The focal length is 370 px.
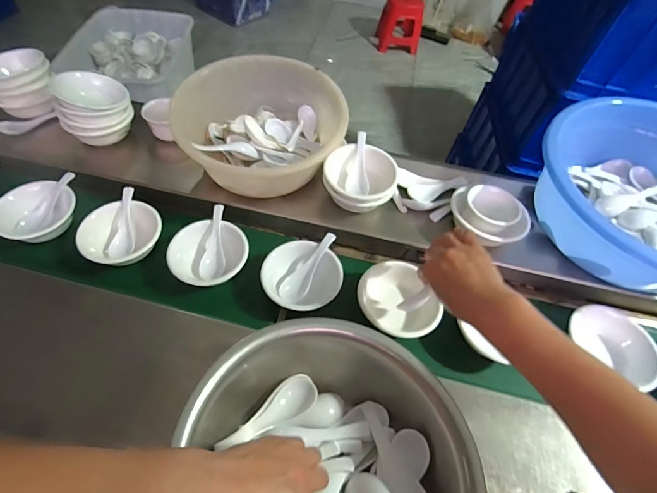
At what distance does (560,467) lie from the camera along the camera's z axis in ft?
1.36

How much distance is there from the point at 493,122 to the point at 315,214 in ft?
3.04

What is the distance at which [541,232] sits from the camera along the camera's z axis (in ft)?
2.01

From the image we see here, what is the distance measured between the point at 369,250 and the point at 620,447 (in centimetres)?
39.0

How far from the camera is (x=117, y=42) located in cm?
190.6

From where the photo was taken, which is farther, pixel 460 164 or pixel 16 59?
pixel 460 164

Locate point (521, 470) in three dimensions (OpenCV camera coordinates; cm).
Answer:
(20.2, 23.7, 40.6)

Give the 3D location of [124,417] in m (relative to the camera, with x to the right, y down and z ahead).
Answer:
(-0.248, 0.207, 0.431)

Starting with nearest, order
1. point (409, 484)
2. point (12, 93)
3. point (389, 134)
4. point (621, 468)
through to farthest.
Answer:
point (621, 468) → point (409, 484) → point (12, 93) → point (389, 134)

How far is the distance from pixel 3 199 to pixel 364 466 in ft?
2.06

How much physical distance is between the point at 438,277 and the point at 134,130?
0.58 meters

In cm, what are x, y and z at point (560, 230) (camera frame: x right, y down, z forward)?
(34.8, -2.4, 58.5)

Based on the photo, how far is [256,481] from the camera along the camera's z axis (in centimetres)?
25.5

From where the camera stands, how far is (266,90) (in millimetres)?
661

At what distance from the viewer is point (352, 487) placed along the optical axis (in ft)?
1.15

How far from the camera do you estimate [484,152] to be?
1.28 m

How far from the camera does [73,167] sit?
63.5cm

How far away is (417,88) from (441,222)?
2.17m

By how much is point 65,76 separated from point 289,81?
360 mm

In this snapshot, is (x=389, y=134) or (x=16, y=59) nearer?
(x=16, y=59)

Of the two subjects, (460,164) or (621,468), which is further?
(460,164)

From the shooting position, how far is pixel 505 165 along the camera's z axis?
1.12 metres

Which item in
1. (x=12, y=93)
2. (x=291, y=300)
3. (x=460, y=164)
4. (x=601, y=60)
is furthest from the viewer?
(x=460, y=164)
